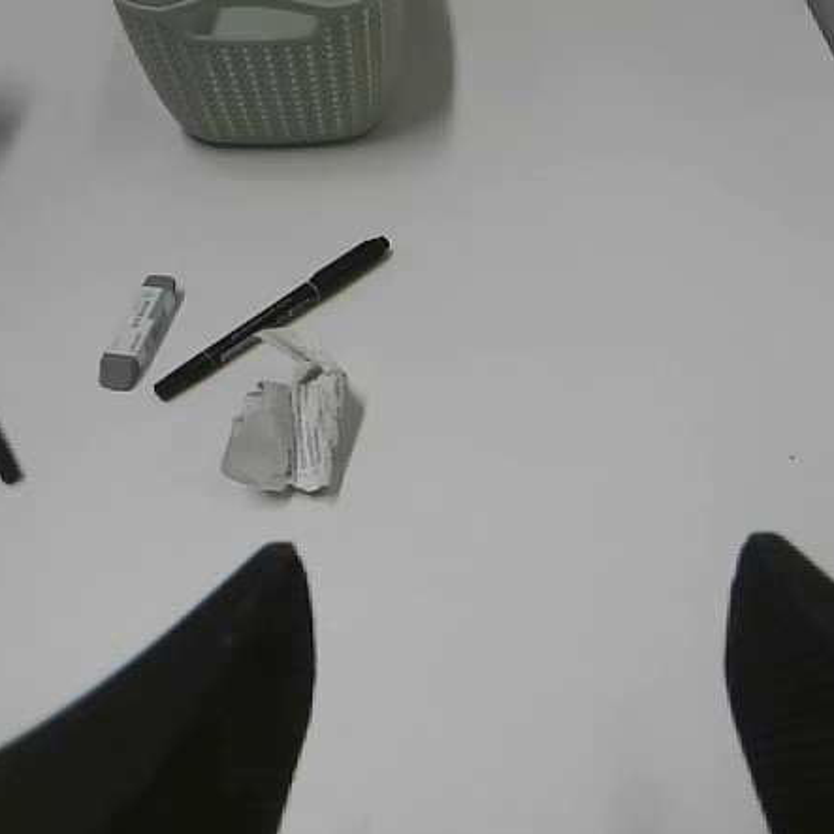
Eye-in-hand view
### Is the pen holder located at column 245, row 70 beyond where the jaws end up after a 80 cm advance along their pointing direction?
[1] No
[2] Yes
[1]

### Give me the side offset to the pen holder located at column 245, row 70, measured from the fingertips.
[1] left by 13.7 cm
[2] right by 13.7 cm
[1]

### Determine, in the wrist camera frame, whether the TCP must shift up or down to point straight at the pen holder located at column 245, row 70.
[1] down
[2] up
[2]

